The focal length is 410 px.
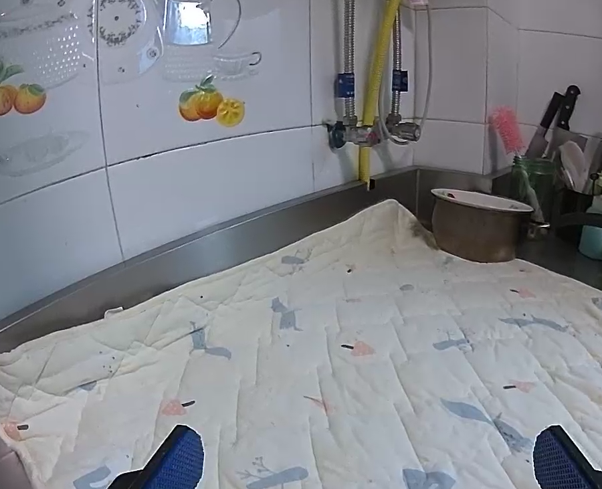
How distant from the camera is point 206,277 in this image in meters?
0.492

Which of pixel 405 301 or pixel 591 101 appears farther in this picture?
pixel 591 101

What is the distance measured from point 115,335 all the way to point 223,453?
0.171 metres

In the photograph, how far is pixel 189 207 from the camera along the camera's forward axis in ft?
1.623

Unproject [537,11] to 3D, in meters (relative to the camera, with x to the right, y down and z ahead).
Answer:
(0.521, -0.590, 0.757)

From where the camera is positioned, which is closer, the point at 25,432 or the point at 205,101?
the point at 25,432

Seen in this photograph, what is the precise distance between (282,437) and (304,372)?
0.296 feet

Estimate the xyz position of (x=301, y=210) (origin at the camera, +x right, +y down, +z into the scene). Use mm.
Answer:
(0, -51, 611)

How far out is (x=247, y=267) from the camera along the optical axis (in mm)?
542

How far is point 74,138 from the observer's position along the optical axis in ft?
1.211

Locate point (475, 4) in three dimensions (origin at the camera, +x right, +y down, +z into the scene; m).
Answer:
(0.314, -0.493, 0.666)

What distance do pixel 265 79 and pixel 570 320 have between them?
516mm

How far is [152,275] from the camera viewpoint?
1.458 ft

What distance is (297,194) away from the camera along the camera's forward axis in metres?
0.634

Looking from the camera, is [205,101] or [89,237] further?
[205,101]

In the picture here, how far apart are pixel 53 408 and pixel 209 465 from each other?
181mm

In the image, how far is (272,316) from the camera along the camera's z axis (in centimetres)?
51.7

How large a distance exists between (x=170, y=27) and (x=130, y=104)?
102mm

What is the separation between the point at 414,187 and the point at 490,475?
2.225 feet

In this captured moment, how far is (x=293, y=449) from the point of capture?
306mm

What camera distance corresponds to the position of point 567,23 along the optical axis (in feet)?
2.354

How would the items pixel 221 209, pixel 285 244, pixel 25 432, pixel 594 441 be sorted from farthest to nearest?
pixel 285 244 → pixel 221 209 → pixel 25 432 → pixel 594 441

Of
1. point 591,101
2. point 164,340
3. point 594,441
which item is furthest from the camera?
point 591,101
